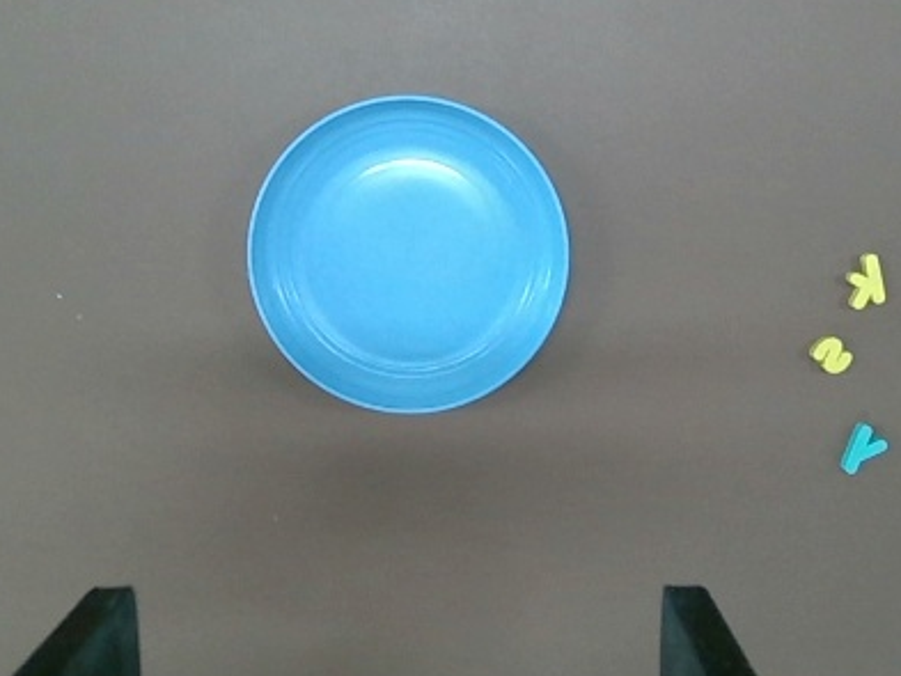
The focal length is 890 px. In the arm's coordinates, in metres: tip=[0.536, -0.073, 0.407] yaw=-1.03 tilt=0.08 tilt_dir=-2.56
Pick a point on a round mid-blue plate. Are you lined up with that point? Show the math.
Round mid-blue plate: at (409, 232)
Where the gripper would land: (440, 264)
Offset right in the picture ≈ -0.020 m
Offset up in the picture ≈ 0.021 m
Picture right, in the arm's axes = (cos(yaw), sin(yaw)) = (cos(-1.03), sin(-1.03)) = (0.515, -0.857)
Picture up, in the arm's axes = (-sin(yaw), cos(yaw)) = (0.857, 0.515)
Move = offset right · picture right + offset up · picture up = -0.020 · (0.515, -0.857) + 0.021 · (0.857, 0.515) = (0.008, 0.028) m
New position = tip + move = (0.536, -0.073) + (0.008, 0.028) = (0.544, -0.045) m
Distance to move = √(0.008² + 0.028²) = 0.029 m
Lined up (within 0.02 m)? 0.029 ≥ 0.02, so no
